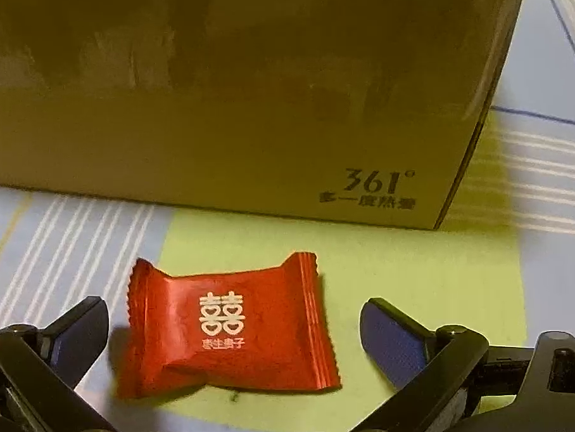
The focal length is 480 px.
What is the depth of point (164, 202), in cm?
19.7
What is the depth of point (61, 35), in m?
0.13
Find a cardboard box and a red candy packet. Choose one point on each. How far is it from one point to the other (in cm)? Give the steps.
Cardboard box: at (171, 56), depth ≈ 13.3 cm
Red candy packet: at (228, 326), depth ≈ 14.5 cm
Offset in the image plane ≈ 8.2 cm
Depth offset = 14.5 - 13.3 = 1.2 cm
Total distance = sqrt(offset in the image plane^2 + depth offset^2) = sqrt(8.2^2 + 1.2^2) = 8.3 cm
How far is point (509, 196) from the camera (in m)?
0.19
